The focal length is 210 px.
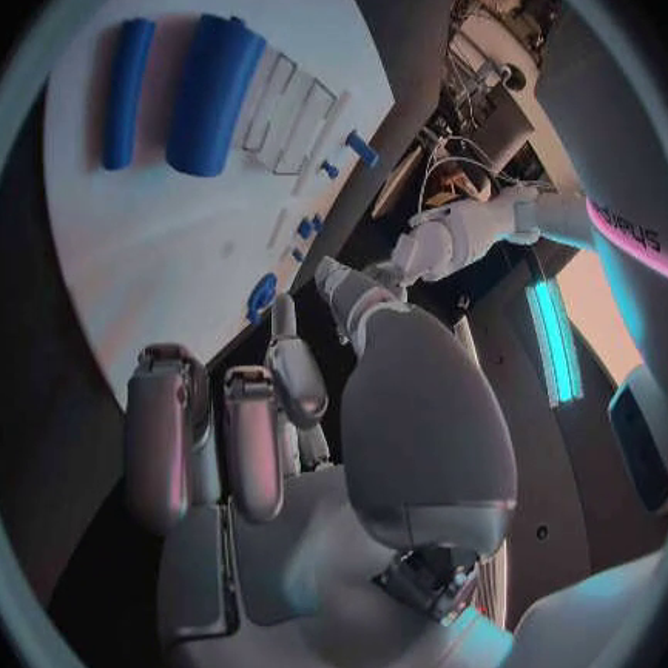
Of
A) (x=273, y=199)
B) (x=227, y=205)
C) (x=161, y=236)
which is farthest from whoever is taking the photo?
(x=273, y=199)

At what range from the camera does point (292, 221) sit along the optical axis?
0.881 feet

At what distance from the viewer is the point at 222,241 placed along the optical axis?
168 mm

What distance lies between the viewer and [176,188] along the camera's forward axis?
0.307 feet

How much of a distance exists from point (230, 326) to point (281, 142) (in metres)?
0.238

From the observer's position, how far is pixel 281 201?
0.214 metres

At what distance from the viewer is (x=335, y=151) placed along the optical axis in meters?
0.224

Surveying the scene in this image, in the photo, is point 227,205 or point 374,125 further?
point 374,125

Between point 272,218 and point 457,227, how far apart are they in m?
0.329

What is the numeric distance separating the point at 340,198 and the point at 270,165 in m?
0.276

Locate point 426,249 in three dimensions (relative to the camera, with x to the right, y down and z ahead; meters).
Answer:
(0.163, -0.122, 0.336)

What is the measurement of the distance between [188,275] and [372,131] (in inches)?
12.40

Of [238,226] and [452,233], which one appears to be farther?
[452,233]

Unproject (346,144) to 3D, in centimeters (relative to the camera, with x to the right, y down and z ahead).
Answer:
(1.6, -19.7, 22.8)

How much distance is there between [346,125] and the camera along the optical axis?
0.657 ft

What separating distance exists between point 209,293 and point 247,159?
0.118 m

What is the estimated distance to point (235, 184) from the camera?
0.451 feet

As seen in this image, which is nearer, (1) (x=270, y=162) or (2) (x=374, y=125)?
(1) (x=270, y=162)

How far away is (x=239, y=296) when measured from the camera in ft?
0.901

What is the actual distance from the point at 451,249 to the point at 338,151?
24.2cm

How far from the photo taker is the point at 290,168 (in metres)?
0.159

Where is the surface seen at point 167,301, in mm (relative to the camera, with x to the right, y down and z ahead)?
(-139, -24, 140)

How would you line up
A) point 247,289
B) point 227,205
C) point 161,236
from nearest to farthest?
point 161,236 < point 227,205 < point 247,289
